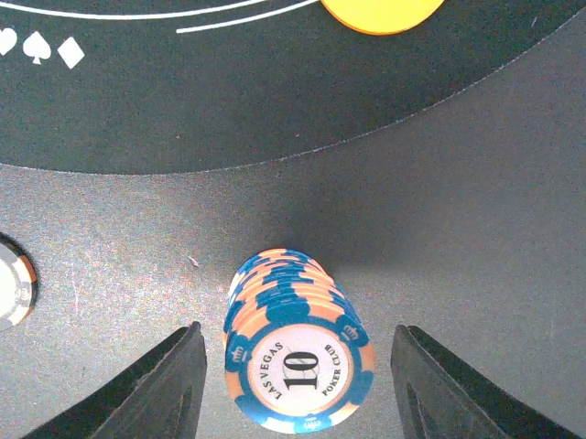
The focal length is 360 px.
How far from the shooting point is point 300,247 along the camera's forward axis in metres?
0.136

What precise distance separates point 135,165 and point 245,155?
1.52 inches

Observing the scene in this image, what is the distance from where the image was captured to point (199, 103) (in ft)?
0.399

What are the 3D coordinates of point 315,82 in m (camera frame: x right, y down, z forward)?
(0.009, -0.047, 0.122)

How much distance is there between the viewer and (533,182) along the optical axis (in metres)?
0.135

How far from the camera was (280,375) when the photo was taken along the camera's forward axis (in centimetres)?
9.1

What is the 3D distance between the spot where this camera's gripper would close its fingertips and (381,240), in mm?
58

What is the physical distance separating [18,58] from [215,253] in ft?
0.299

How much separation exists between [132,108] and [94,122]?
0.014 metres

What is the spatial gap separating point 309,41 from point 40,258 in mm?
124

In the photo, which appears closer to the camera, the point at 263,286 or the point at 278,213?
the point at 263,286

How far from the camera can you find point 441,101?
12.7 centimetres

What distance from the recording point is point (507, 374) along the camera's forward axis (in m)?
0.153

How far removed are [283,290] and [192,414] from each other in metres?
0.037

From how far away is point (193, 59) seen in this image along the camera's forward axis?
0.118 metres

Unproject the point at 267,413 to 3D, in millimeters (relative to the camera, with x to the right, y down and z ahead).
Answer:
(-6, 51, 93)

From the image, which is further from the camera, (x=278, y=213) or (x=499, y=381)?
(x=499, y=381)

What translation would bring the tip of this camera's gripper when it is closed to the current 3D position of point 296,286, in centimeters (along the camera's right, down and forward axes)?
(-0.1, -1.5, 0.3)

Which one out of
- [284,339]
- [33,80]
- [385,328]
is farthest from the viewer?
[385,328]

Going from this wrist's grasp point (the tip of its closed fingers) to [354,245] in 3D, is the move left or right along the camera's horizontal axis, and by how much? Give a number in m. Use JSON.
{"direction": "right", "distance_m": 0.022}

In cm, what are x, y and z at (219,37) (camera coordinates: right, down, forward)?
(-2.3, -6.0, 11.7)

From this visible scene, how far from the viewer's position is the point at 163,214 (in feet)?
0.429

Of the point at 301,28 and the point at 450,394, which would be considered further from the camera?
the point at 301,28

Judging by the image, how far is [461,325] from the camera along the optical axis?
0.481ft

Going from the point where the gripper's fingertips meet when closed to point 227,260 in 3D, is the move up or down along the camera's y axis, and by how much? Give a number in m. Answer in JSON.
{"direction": "up", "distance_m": 0.018}

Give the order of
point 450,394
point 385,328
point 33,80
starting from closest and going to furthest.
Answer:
1. point 450,394
2. point 33,80
3. point 385,328

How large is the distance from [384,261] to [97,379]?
0.125 meters
